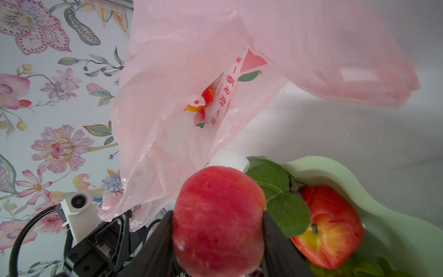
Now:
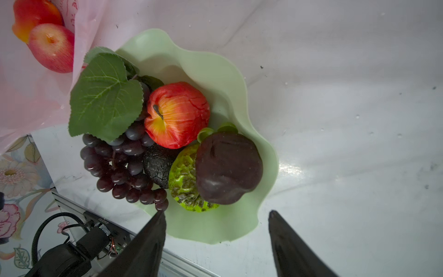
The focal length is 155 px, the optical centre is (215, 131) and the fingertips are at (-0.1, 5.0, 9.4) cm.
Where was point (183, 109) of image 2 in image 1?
[347, 241]
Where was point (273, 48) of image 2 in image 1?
out of view
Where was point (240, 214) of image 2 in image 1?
out of view
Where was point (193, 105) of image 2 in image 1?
[356, 234]
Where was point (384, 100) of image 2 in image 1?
out of view
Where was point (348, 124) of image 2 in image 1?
out of view
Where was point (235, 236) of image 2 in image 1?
out of view
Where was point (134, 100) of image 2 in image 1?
[301, 221]
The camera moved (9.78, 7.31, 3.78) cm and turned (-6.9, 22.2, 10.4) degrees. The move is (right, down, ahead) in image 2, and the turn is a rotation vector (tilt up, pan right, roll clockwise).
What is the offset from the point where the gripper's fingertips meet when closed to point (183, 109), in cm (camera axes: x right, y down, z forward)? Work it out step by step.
Match in image 1: (347, 241)
Lens distortion: small
Corrected for the turn = (347, 241) rotated by (6.9, -22.2, -10.4) degrees = (273, 182)
Parallax in x = 273 − 183 = 90 px
Pixels from centre = 273 − 215 = 58 px
Depth = (focal length × move right − pixels from centre × move ahead) ÷ parallax = (155 × 9.78 − 58 × 3.78) ÷ 90 = (1515.9 − 219.24) ÷ 90 = 1296.66 ÷ 90 = 14.4 cm
Right of the camera = (x − centre x) × depth ÷ focal length = (183 − 215) × 14.4 ÷ 155 = -3.0 cm
Down from the camera = (y − centre y) × depth ÷ focal length = (109 − 131) × 14.4 ÷ 155 = -2.0 cm
From the fingertips = (right, down, depth) − fingertips = (-3.0, -2.0, 14.4) − (-0.1, 5.0, 9.4) = (-2.9, -7.0, 5.0) cm
Would the fingertips close on that exact spot? no
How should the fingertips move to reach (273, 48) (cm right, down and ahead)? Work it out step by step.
Match in image 1: out of view, so can't triangulate
Depth ≈ 15.1 cm
Right of the camera ≈ 5.7 cm
Down from the camera ≈ -7.5 cm
From the fingertips = (right, down, depth) − fingertips = (5.7, -7.5, 15.1) − (-0.1, 5.0, 9.4) = (5.8, -12.5, 5.7) cm
Would the fingertips close on that exact spot? no
